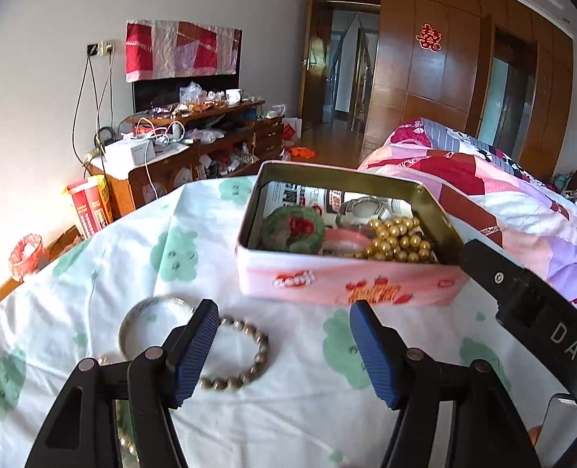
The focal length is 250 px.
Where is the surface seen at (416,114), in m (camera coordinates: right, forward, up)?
(1.458, 2.313, 1.352)

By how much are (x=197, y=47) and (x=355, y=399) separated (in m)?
1.70

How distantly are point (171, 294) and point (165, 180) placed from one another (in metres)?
1.05

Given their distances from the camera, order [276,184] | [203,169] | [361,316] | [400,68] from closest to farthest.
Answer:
[361,316] → [276,184] → [203,169] → [400,68]

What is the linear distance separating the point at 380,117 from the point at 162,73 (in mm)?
2412

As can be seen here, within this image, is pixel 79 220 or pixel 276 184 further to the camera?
pixel 79 220

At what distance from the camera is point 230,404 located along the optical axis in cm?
11.7

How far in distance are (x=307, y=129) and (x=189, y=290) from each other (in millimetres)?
3387

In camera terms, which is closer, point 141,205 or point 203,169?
point 141,205

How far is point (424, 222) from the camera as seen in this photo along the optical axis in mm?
268

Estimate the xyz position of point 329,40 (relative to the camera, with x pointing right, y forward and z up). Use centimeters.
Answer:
(62.8, 280.8, 286.2)

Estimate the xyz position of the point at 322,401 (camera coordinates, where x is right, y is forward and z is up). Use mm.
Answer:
(21, 123, -100)

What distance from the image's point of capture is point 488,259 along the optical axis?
0.310 feet

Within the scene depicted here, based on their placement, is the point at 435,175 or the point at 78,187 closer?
the point at 435,175

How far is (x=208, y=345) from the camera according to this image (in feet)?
0.31

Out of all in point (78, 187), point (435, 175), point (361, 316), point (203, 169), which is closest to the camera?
point (361, 316)

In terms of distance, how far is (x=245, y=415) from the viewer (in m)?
0.11

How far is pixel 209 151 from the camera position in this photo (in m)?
1.29

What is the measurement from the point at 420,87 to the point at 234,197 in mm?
2868

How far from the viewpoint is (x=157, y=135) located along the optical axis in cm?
105.1

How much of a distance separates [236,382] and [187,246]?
13.5 centimetres

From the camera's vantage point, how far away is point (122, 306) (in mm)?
156

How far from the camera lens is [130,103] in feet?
3.42
